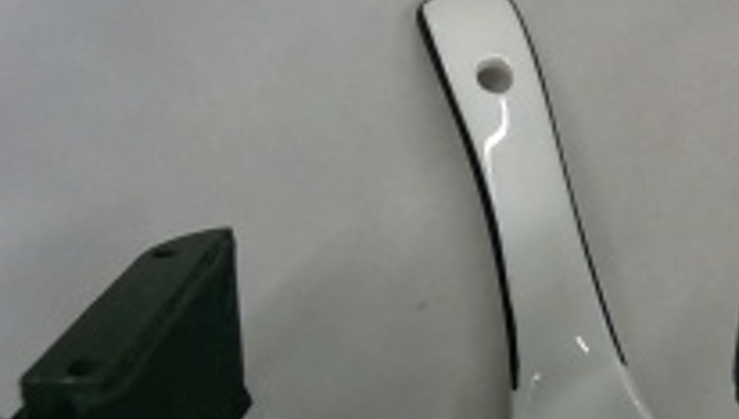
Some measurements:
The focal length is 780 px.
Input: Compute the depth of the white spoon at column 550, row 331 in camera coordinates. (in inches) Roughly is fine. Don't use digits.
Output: Five inches.
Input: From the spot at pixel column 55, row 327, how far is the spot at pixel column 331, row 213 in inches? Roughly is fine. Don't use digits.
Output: Two inches.
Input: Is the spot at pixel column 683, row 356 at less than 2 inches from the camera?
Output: No.
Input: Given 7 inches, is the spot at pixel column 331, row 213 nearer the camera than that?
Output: Yes.
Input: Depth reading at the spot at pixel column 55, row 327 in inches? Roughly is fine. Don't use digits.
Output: Five inches.
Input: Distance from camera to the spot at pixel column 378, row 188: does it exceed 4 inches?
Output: Yes.
